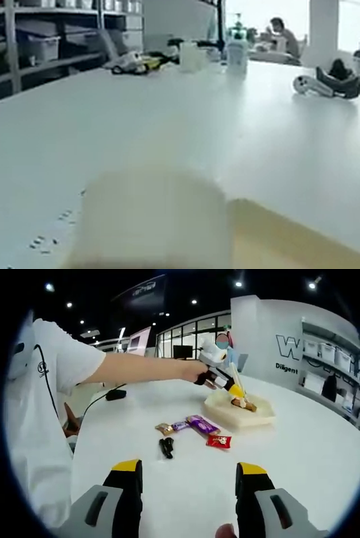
What depth does the camera see the spot at pixel <275, 151> at (m)? Tell me briefly.
=> The spot at pixel <275, 151> sits about 0.391 metres away.
How much greater is the camera distance to the spot at pixel <50, 132> than to the spot at pixel <315, 223> (m)? Tell me briefly.
=> 0.221 metres.
How much is the distance from the spot at pixel <315, 223> to the spot at pixel <50, 132> (m)? Tell me briefly.
=> 0.423 metres or so.
Distance from camera: which is greater, the spot at pixel <7, 150> or the spot at pixel <58, 109>? Tell me briefly.
=> The spot at pixel <58, 109>, I'd say.
What margin of depth does the spot at pixel <304, 131> have over the spot at pixel <114, 163> (m)? Tell me briefly.
=> The spot at pixel <304, 131> sits 0.140 metres further back.
distance the spot at pixel <304, 131> and the spot at pixel <114, 163>
Measure in m. Tell me briefly.
=> It's about 0.341 metres.
How far do you reckon the spot at pixel <7, 150> is from the spot at pixel <275, 151> (m)? Tell me briefly.
=> Close to 0.404 metres.
